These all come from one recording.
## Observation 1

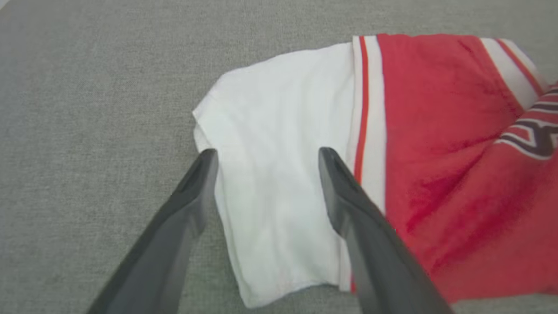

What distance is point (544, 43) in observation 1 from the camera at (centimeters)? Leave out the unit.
20.0
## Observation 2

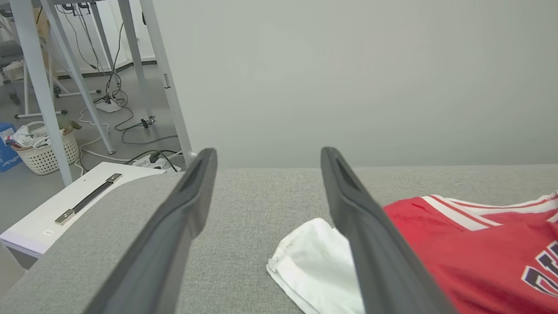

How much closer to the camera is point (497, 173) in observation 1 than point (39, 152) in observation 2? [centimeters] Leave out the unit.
88.7
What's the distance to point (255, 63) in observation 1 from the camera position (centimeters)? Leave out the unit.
17.6
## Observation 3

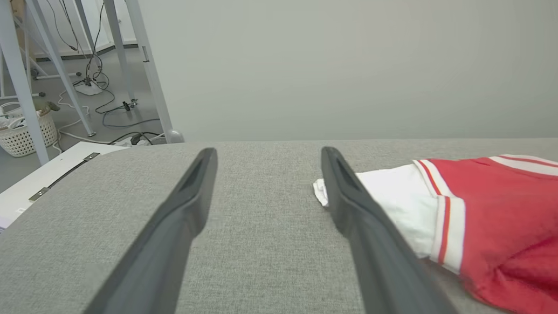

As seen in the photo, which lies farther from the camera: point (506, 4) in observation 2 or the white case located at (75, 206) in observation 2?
white case located at (75, 206) in observation 2
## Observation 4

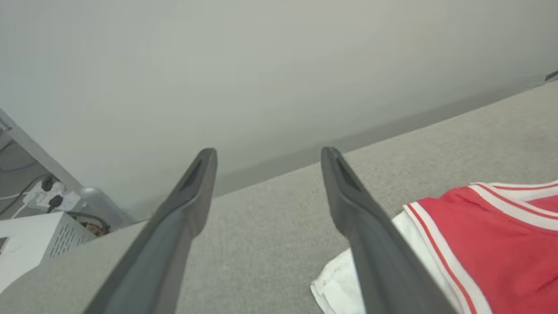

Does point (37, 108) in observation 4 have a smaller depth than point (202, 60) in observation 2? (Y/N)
Y
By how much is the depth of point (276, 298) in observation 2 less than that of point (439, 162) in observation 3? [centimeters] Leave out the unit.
7.7
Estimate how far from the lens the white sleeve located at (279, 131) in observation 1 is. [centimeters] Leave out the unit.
15.2
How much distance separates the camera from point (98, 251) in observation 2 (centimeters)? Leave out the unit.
28.4
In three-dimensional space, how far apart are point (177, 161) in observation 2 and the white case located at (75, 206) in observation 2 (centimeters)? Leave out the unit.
42.8
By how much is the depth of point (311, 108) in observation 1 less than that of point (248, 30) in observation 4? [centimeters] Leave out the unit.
21.5
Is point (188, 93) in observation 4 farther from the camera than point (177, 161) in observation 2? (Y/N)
N
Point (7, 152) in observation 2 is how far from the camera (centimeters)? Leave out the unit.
109.9
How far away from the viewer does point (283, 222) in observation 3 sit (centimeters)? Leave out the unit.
24.6
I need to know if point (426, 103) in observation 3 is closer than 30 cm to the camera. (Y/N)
N
